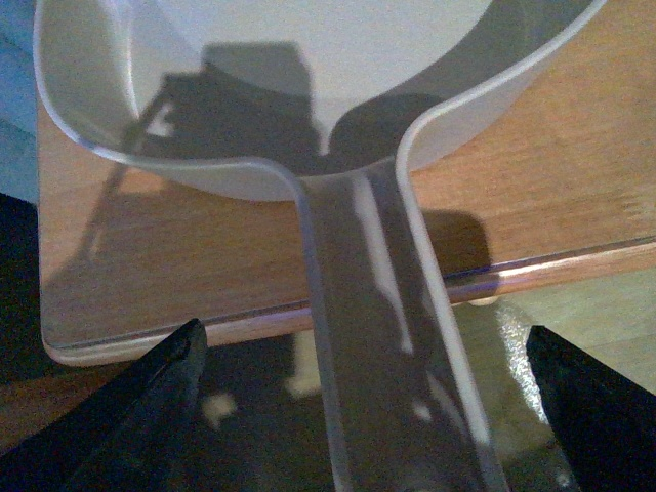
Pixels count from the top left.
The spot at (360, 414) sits 87 mm from the camera.
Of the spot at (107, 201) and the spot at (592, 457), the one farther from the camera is the spot at (107, 201).
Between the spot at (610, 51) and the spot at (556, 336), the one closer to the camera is the spot at (556, 336).
